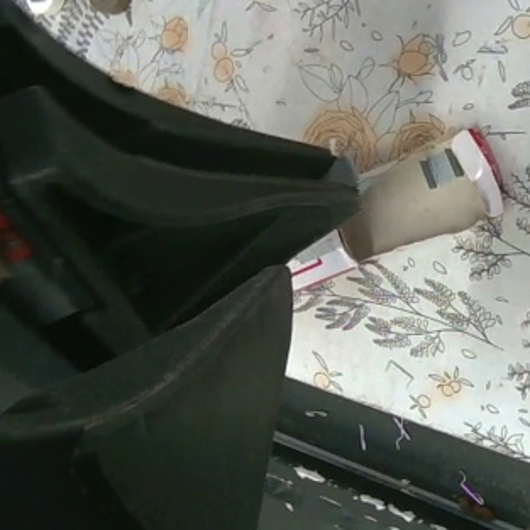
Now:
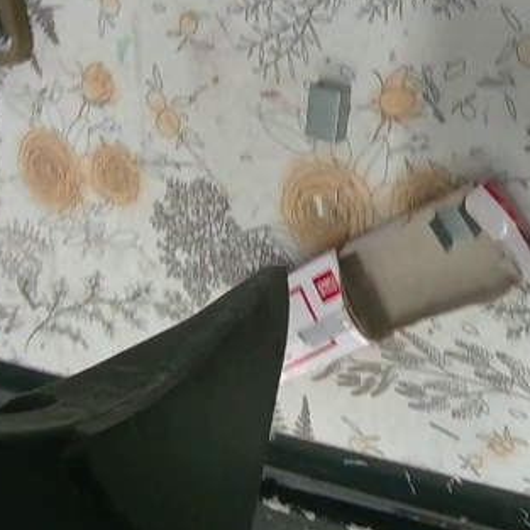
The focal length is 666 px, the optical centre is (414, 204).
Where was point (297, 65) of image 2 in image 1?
[338, 27]
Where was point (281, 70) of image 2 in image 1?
[325, 31]
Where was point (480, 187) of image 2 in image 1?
[465, 131]
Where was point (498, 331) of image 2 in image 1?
[463, 271]
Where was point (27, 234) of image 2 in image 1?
hidden
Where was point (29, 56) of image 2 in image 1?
[126, 8]
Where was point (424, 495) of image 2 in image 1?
[372, 452]
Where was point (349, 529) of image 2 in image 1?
[297, 471]
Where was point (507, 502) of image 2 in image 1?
[447, 460]
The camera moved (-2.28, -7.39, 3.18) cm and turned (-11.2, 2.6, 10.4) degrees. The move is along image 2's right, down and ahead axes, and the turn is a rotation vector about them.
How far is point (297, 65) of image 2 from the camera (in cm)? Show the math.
Match in image 1: (338, 27)
Lens distortion: small
Without the rotation = (338, 27) rotated by (11.2, -2.6, -10.4) degrees = (255, -102)
Parallax in y = -102 - 65 = -167 px
Pixels from centre = -102 - 204 = -306 px
Depth = (focal length * move down - pixels from centre * move ahead) / parallax = (666 * (-7.39) - (-306) * 3.18) / (-167) = (-4921.74 - (-973.08)) / (-167) = -3948.66 / (-167) = 23.6 cm
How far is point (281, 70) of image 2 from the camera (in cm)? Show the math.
Match in image 1: (325, 31)
Lens distortion: small
Without the rotation = (325, 31) rotated by (11.2, -2.6, -10.4) degrees = (242, -95)
Parallax in y = -95 - 70 = -165 px
Pixels from centre = -95 - 204 = -299 px
Depth = (focal length * move down - pixels from centre * move ahead) / parallax = (666 * (-7.39) - (-299) * 3.18) / (-165) = (-4921.74 - (-950.82)) / (-165) = -3970.92 / (-165) = 24.1 cm
